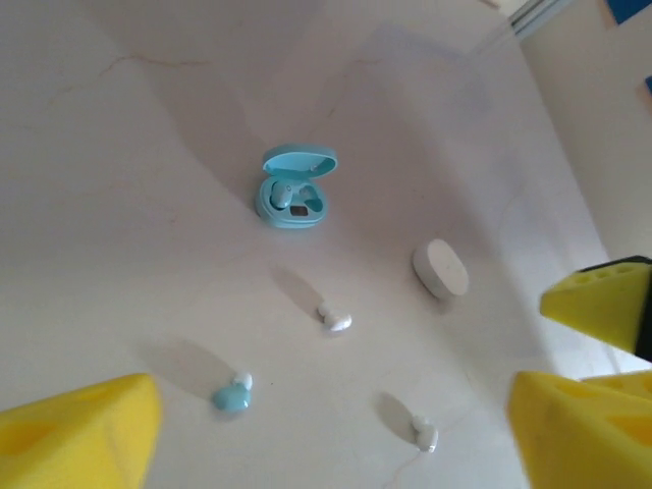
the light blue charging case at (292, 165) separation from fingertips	22.7 centimeters
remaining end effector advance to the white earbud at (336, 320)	17.6 centimeters
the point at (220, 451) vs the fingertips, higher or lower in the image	lower
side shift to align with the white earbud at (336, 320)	right: 0.5 centimeters
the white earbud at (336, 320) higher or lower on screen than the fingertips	higher
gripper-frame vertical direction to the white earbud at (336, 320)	down
